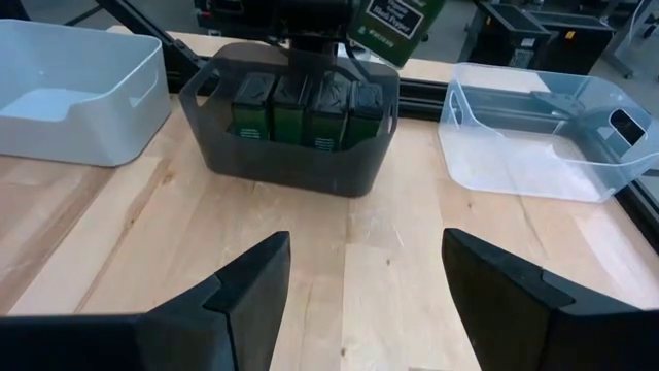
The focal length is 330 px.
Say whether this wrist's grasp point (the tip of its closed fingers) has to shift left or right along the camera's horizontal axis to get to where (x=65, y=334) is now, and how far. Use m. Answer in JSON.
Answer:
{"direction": "left", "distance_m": 0.039}

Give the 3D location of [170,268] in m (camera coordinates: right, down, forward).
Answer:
(-0.128, 0.065, 0.264)

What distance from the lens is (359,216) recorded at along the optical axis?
1.043ft

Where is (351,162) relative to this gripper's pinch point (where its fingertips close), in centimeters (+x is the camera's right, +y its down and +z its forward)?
(0.8, -4.0, 18.7)

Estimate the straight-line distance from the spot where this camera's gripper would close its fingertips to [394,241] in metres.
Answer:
0.201

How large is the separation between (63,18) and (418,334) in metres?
3.285

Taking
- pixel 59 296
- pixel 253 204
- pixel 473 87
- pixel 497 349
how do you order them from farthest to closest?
pixel 473 87 > pixel 253 204 > pixel 59 296 > pixel 497 349

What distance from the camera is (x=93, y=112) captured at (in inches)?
11.11

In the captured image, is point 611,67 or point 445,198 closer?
point 445,198

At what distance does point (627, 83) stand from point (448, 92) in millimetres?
3092

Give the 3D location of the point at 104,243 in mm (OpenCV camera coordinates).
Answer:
(-188, 47, 273)

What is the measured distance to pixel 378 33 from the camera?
0.275m

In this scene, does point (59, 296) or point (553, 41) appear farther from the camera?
point (553, 41)

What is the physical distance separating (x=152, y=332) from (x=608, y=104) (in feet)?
1.648

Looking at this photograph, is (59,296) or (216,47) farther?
(216,47)

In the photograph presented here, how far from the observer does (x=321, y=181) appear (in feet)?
1.056

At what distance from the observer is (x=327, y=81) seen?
31.6 centimetres

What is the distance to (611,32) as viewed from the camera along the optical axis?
1844 millimetres

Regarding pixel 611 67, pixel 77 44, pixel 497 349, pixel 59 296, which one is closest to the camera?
pixel 497 349

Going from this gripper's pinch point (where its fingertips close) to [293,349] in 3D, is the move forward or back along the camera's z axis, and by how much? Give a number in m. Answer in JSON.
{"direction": "forward", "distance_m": 0.121}

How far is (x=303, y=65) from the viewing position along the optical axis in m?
0.332

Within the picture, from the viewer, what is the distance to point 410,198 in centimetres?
34.1

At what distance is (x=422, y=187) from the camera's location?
0.355 m

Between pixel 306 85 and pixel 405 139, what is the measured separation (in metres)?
0.159

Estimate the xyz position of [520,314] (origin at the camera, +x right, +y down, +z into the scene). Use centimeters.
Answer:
(3.7, 2.5, 6.5)

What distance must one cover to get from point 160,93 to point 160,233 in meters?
0.173

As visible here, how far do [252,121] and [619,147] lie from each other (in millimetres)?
404
